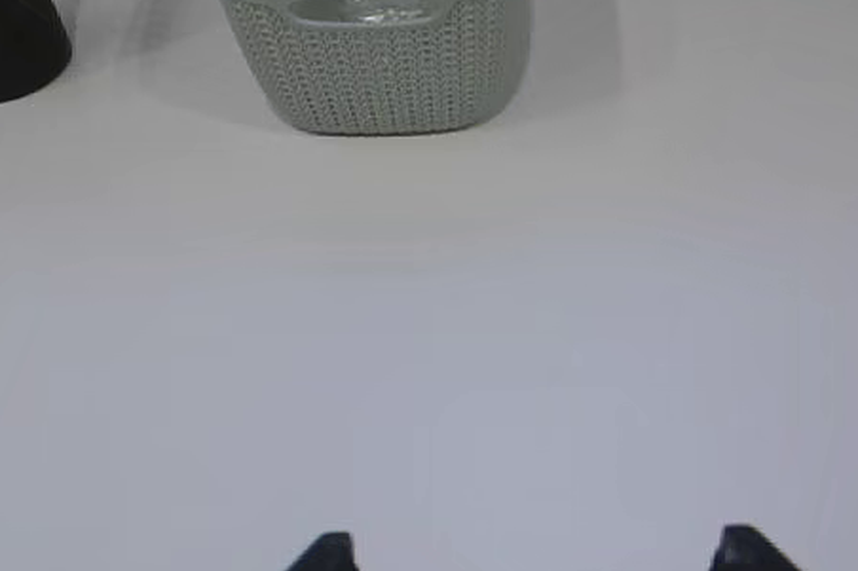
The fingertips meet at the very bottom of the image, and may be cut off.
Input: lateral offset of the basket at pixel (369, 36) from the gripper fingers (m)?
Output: 0.070 meters left.
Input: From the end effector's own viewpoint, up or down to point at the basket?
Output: Up.
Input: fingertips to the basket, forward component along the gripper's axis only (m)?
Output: Approx. 0.372 meters.
